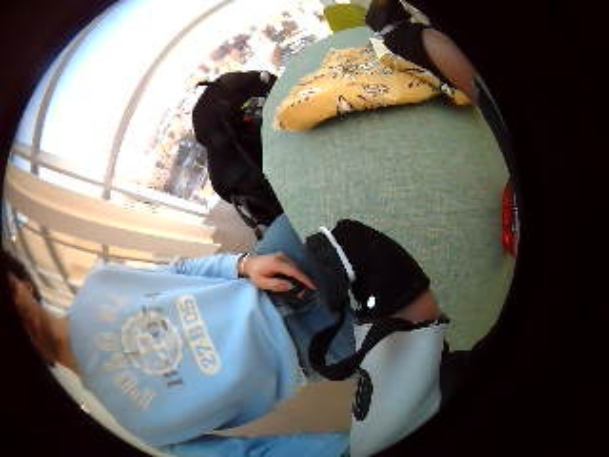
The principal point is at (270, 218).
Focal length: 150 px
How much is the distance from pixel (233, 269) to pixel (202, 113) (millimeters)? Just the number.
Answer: 604
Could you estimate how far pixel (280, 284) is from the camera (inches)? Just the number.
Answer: 9.8
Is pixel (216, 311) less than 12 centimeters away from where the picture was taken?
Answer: no
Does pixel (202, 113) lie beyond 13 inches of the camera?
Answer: yes
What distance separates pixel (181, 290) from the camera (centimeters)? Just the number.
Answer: 26.8
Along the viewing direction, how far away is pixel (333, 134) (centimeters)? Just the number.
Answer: 19.1
